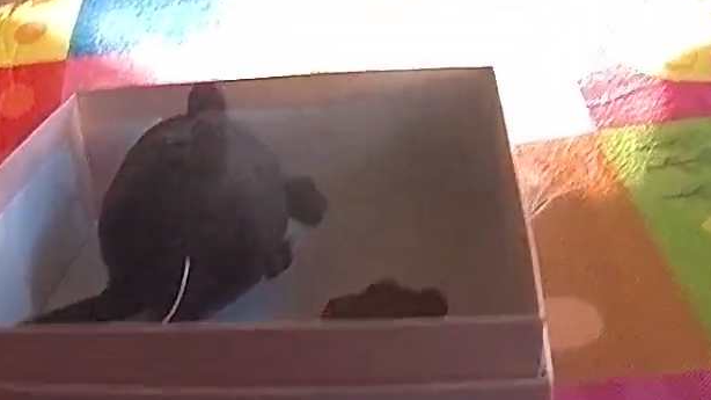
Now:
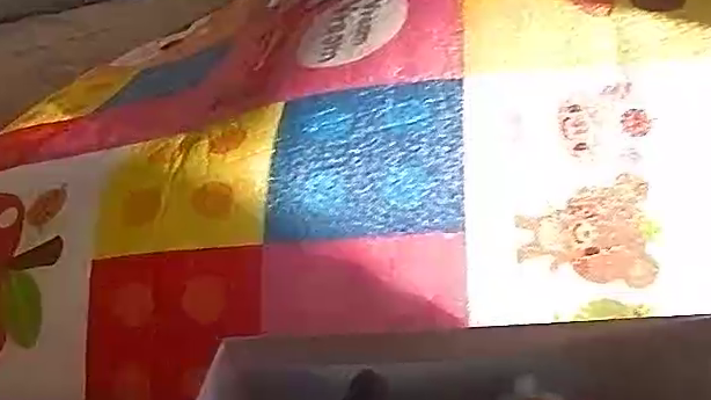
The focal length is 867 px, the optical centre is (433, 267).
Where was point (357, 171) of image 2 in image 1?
[146, 9]
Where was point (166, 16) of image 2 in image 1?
out of view
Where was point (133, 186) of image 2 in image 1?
out of view
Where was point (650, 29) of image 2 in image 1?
out of view
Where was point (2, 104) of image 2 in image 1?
out of view
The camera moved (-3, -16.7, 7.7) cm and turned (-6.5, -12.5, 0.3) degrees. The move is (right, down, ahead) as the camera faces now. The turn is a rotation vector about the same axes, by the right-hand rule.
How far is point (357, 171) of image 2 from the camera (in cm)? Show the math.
Same point in image 1: (146, 9)
Lens distortion: too large to triangulate
Depth by eye ≈ 42.5 cm
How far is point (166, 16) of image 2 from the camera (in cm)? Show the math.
Same point in image 1: out of view, so can't triangulate
Depth by eye ≈ 115.1 cm
